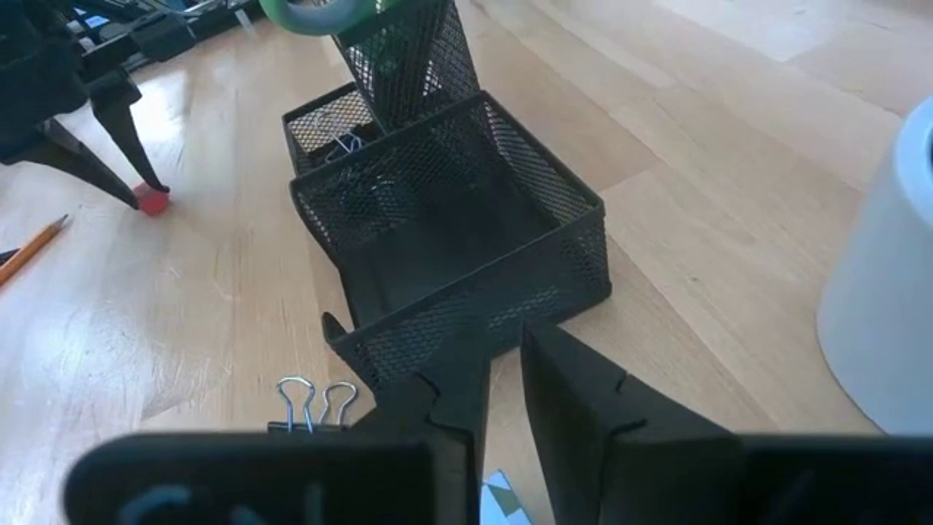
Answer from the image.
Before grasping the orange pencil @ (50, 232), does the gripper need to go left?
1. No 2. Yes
2.

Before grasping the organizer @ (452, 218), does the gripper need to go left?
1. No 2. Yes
2.

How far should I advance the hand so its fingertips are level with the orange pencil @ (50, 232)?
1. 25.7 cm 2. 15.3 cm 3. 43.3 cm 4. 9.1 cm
1.

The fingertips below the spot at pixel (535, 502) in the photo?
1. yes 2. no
2.

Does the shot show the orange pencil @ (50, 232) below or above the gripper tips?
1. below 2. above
2.

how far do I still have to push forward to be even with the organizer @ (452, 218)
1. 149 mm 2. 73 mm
1.

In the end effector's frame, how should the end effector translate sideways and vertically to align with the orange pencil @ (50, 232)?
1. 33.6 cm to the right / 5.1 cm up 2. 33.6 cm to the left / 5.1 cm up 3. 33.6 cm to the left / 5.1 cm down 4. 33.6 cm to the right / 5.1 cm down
3.

